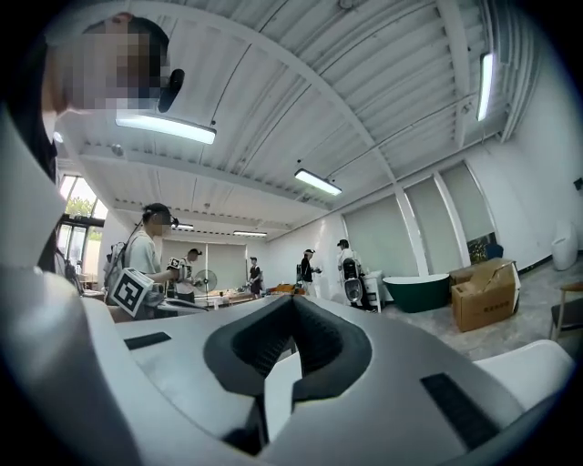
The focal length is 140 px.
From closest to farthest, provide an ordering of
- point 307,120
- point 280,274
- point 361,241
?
point 307,120, point 361,241, point 280,274

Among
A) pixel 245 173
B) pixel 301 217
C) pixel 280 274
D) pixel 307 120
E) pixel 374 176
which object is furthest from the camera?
pixel 280 274

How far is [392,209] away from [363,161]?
58.07 inches

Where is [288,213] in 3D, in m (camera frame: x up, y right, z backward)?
(0.434, -0.134, -4.257)

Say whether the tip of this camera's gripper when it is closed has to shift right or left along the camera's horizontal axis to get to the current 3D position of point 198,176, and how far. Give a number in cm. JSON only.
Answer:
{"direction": "left", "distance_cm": 148.7}

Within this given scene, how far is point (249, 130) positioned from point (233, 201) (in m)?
1.938

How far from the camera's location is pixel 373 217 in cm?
325.1

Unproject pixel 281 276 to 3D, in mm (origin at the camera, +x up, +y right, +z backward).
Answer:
(-1986, -470, -5392)

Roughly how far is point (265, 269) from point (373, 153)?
18.645 feet

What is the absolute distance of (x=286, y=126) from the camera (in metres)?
1.565

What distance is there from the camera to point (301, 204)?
351.5 centimetres

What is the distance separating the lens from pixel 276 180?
2.675 meters

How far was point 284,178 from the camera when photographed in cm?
265.7

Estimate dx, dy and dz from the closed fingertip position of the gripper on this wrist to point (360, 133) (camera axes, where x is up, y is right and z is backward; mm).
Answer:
(1344, 934, -1458)

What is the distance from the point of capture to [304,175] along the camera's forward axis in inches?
82.46

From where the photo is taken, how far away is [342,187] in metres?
3.132

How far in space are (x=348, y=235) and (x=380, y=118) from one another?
9.576 ft

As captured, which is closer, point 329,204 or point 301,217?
point 329,204

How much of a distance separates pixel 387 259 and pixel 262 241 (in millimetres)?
4989

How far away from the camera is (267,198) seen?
327.6 cm

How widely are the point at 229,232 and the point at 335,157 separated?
4.461 metres

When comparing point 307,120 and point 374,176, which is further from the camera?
point 374,176

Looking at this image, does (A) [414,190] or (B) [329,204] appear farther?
(B) [329,204]

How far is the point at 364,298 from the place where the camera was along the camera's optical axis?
99.59 inches

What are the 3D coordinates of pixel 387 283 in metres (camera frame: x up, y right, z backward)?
(-1.060, 1.787, -2.191)

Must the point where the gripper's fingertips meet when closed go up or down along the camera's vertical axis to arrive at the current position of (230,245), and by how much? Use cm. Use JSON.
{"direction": "down", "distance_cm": 67.3}

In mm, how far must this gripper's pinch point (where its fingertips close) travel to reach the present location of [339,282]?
3506
